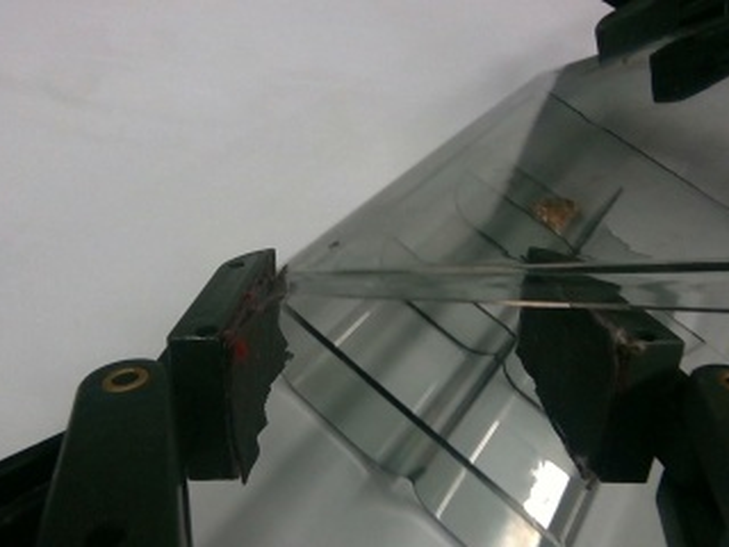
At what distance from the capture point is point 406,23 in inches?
13.55

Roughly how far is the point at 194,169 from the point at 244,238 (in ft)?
0.147

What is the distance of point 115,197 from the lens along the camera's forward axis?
0.203 m

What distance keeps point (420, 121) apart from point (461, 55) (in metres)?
0.090

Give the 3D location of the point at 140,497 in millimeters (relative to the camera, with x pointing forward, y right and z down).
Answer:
(50, -23, 23)

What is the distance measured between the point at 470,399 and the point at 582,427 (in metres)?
0.108

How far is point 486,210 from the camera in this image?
9.65 inches

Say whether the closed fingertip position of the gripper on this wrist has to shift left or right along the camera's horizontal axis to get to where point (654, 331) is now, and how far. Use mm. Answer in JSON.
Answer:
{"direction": "right", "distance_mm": 34}

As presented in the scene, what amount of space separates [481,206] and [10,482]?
220mm

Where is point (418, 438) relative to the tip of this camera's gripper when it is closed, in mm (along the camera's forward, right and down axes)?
(57, 11, 50)

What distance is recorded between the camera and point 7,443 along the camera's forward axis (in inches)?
5.65

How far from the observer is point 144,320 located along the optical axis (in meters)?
0.175

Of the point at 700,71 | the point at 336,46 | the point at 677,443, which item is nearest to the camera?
the point at 677,443

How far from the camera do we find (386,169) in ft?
0.822

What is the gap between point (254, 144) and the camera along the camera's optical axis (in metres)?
0.240

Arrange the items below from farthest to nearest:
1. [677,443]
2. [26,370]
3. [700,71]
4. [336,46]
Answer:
1. [336,46]
2. [700,71]
3. [26,370]
4. [677,443]

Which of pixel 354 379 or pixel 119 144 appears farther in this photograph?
pixel 119 144

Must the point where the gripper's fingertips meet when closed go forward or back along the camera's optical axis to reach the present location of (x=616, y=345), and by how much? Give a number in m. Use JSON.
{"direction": "back", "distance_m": 0.043}

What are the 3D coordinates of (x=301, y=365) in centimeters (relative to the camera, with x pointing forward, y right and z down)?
(17.7, -2.3, 3.3)

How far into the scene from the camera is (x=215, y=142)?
0.771 feet

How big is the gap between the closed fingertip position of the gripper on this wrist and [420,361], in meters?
0.081

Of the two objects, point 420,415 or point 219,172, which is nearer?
point 420,415

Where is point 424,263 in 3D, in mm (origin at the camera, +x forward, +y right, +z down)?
(214, 26, -4)

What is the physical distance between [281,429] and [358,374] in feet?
0.110

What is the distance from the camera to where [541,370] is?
0.093 metres

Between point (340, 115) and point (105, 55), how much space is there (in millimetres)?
126

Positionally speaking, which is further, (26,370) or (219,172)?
(219,172)
